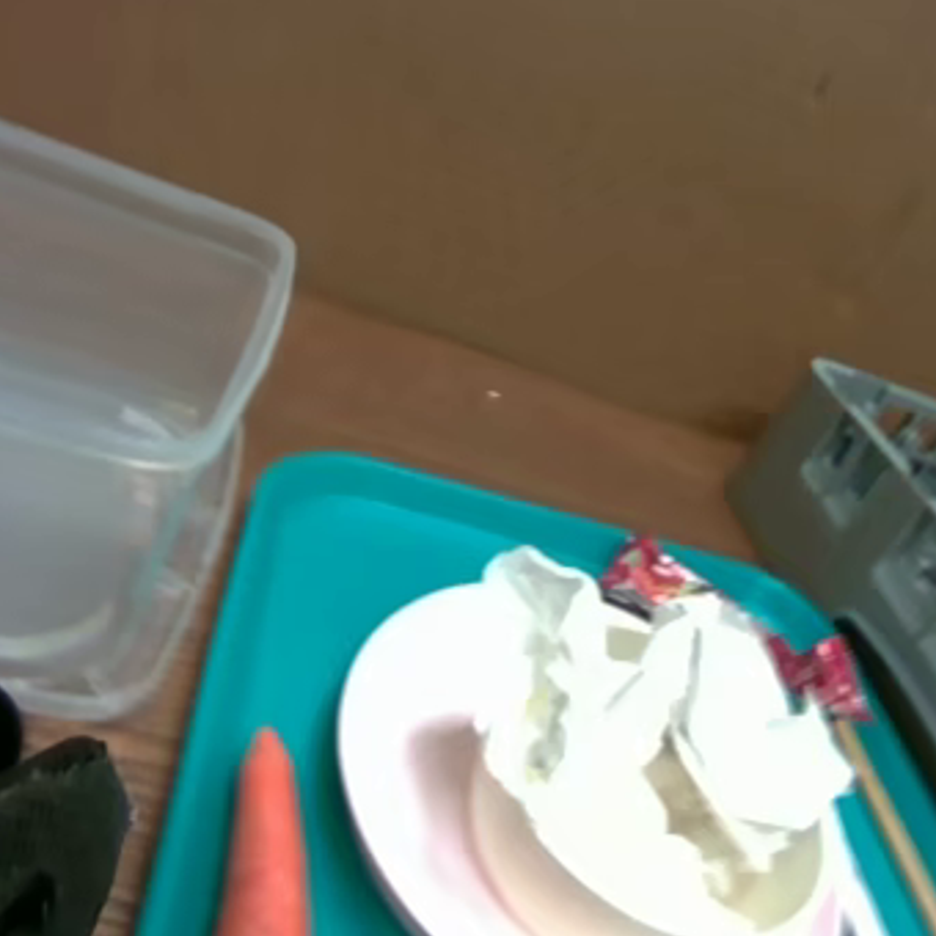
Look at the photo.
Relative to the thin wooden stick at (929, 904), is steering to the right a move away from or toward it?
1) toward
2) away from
1
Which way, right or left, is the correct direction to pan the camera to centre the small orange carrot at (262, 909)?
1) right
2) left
2
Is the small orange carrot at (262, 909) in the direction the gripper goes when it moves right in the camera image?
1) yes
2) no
2
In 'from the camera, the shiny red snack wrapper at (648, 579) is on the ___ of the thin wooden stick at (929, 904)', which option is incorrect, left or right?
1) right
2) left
1
